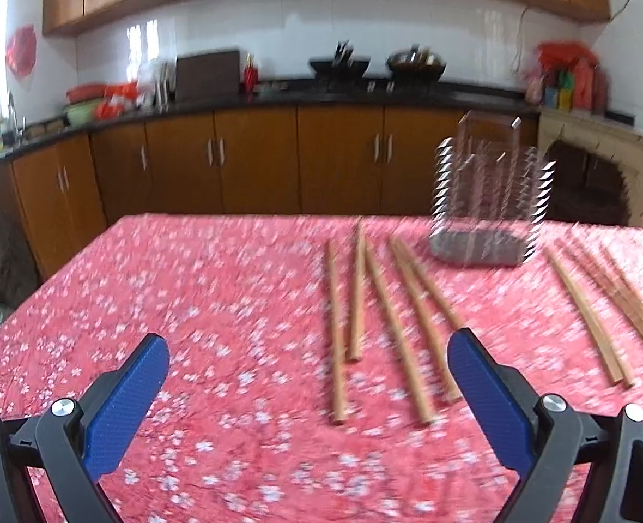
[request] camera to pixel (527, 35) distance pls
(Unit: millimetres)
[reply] 1475 millimetres.
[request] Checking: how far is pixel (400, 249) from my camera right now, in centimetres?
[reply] 40.8 centimetres.
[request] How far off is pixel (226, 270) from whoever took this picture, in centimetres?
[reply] 37.1 centimetres.
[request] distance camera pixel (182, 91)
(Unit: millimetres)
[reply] 1708 millimetres.
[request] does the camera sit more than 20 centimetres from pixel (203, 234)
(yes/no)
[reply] Yes.
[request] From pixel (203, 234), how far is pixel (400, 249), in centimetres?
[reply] 26.6 centimetres.
